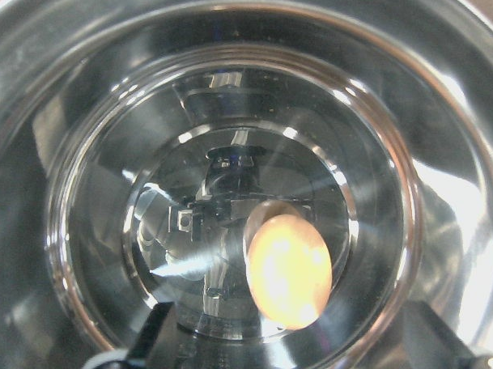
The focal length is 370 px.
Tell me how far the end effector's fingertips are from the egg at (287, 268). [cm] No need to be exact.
The fingertips are 2 centimetres from the egg at (287, 268).
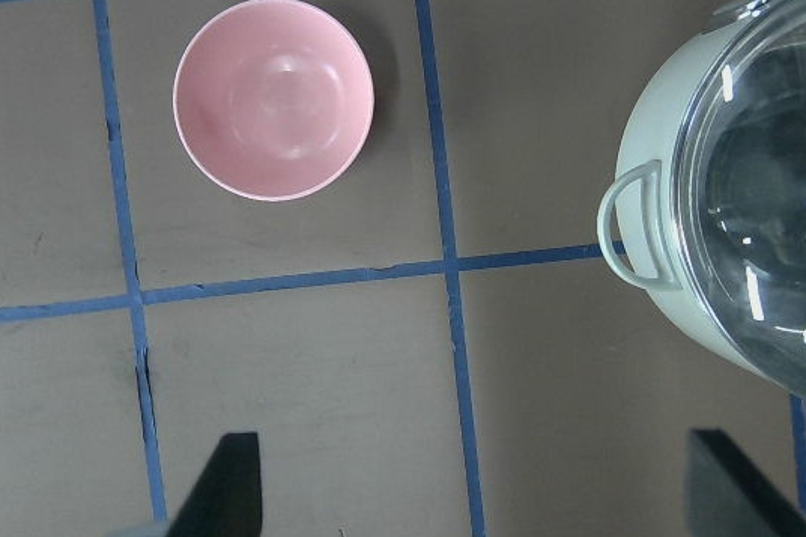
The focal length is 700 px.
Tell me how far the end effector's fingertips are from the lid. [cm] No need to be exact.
The fingertips are 38 centimetres from the lid.
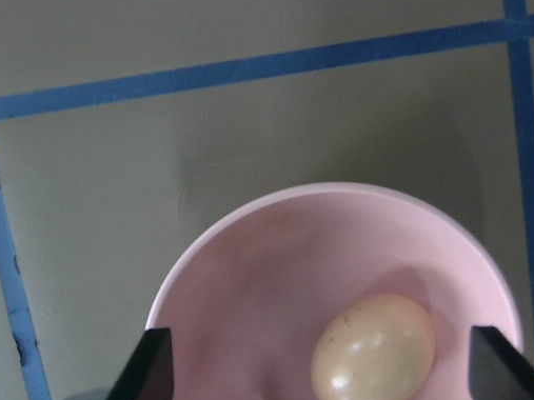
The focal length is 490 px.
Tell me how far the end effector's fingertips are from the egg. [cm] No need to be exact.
The fingertips are 4 centimetres from the egg.
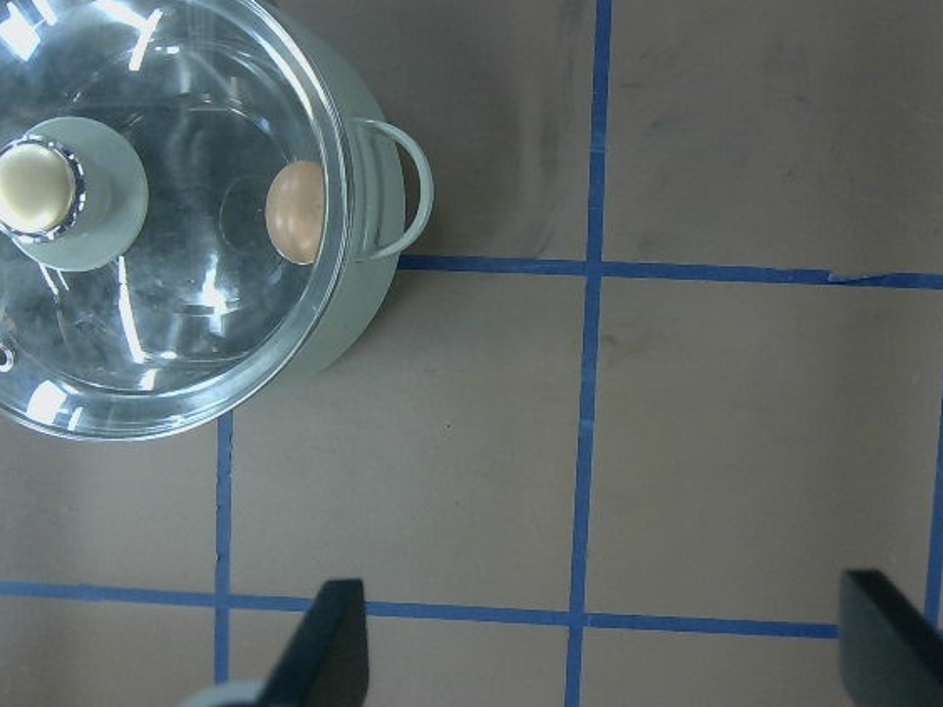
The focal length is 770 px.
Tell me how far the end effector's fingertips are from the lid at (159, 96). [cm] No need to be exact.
The fingertips are 42 centimetres from the lid.
